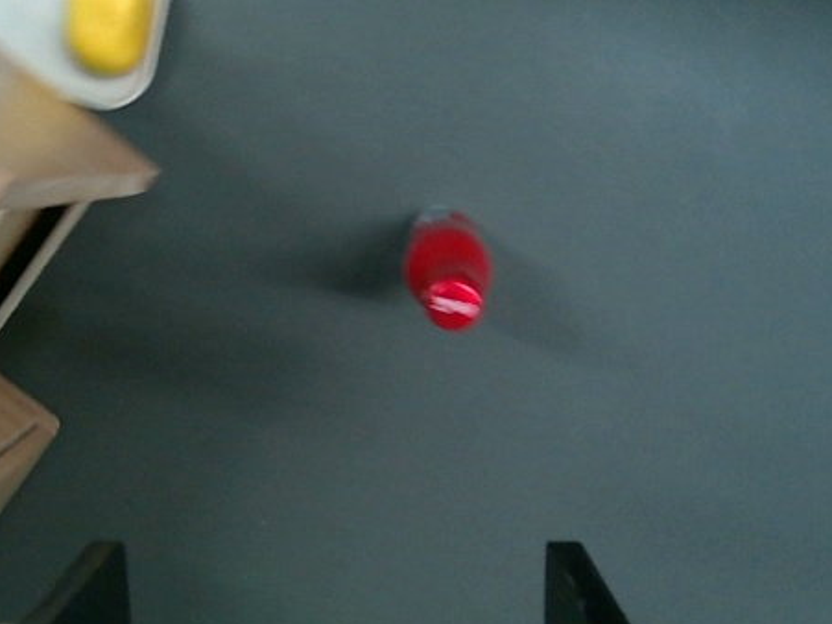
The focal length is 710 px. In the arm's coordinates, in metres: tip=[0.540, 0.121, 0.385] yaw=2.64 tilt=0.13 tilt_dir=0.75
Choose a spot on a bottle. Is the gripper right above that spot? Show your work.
Bottle: pixel (447, 268)
Where the gripper would land: (384, 248)
Gap right in the picture ≈ 0.038 m
Gap up in the picture ≈ 0.015 m (as if seen from straight overhead; perspective puts the point's pixel below the landing spot)
Picture right, in the arm's axes = (cos(yaw), sin(yaw)) = (cos(2.64), sin(2.64)) = (-0.877, 0.481)
Picture up, in the arm's axes = (-sin(yaw), cos(yaw)) = (-0.481, -0.877)
Move = gap right · picture right + gap up · picture up = 0.038 · (-0.877, 0.481) + 0.015 · (-0.481, -0.877) = (-0.041, 0.005) m
Goal = tip + move = (0.540, 0.121) + (-0.041, 0.005) = (0.499, 0.126) m
Length of the move = √((-0.041)² + 0.005²) = 0.041 m
Lined up (within 0.02 m)? 0.041 ≥ 0.02, so no
